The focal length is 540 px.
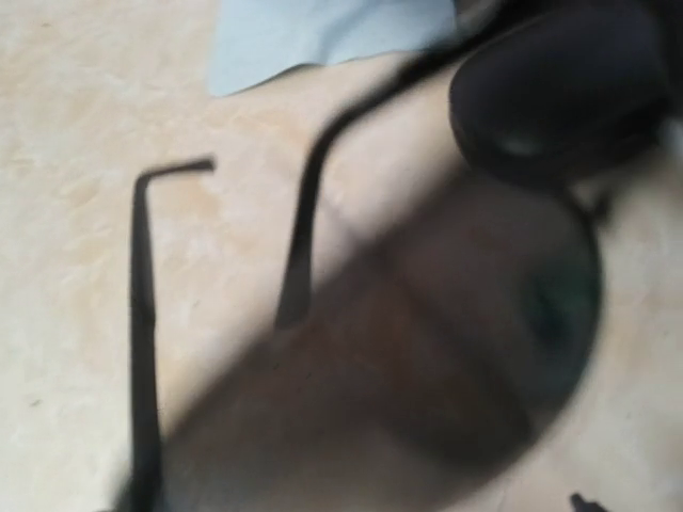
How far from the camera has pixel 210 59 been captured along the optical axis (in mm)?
283

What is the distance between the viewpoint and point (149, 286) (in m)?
0.228

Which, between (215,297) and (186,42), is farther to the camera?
(186,42)

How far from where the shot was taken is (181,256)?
0.230 metres

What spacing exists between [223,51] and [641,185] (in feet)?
0.712

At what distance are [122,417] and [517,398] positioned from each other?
150 millimetres

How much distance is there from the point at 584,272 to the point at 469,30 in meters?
0.131

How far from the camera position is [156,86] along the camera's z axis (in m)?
0.286

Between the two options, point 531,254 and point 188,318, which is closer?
point 531,254

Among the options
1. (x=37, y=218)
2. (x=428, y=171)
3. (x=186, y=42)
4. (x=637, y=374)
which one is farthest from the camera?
(x=186, y=42)

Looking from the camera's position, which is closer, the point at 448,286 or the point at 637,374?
the point at 637,374

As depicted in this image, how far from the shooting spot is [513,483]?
160mm

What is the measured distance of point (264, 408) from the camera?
19.2 centimetres

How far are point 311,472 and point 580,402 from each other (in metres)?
0.092

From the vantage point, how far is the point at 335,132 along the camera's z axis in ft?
0.777

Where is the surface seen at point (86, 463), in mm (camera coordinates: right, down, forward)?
(-100, 83, 200)

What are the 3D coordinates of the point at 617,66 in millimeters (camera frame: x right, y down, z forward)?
(100, -68, 175)

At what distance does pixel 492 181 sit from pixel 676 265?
0.075m

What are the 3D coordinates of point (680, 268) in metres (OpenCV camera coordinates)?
(0.121, 0.004, 0.172)

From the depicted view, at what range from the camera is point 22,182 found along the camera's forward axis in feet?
0.934

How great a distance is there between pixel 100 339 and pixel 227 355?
0.063 meters

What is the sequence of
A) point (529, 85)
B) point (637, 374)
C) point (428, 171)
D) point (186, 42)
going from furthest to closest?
1. point (186, 42)
2. point (428, 171)
3. point (529, 85)
4. point (637, 374)

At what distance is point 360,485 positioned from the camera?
172 millimetres
